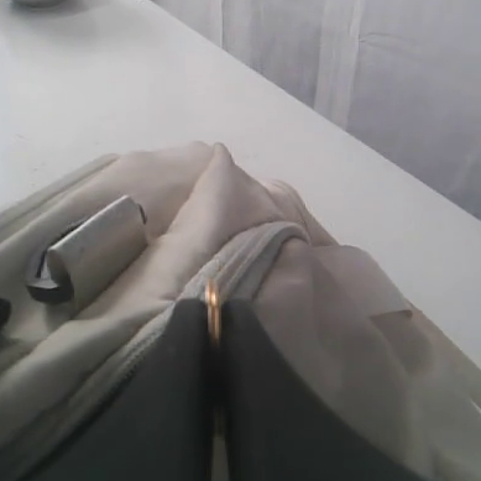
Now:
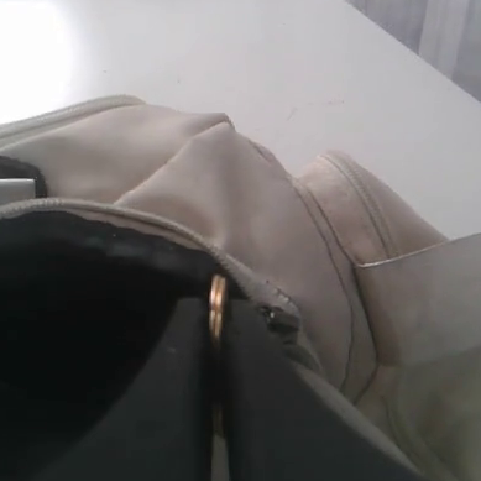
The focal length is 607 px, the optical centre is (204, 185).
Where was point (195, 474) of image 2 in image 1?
on the gripper
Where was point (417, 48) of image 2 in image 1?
[313, 105]
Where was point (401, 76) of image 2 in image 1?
[306, 130]
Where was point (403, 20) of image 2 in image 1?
[298, 80]
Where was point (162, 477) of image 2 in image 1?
on the gripper
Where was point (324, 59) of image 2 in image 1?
[234, 118]
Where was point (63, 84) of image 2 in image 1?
out of view
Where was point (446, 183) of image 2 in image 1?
[361, 227]
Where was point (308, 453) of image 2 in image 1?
on the gripper
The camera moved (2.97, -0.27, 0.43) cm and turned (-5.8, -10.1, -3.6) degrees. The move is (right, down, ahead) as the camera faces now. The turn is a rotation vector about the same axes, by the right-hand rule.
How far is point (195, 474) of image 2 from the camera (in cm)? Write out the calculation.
Same point in image 1: it moves with the camera, so can't triangulate
Estimated depth ≈ 6.6 cm
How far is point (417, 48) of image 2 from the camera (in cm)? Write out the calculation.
Same point in image 1: (313, 105)
Lens distortion: small
Without the rotation = (313, 105) rotated by (5.8, 10.1, 3.6) degrees = (439, 47)
Parallax in x = 439 - 417 = 22 px
Pixels from centre = 439 - 204 = 235 px
Depth = (focal length × move right - pixels from centre × move ahead) / parallax = (607 × 2.97 - 235 × 0.43) / 22 = (1802.79 - 101.05) / 22 = 1701.74 / 22 = 77.4 cm
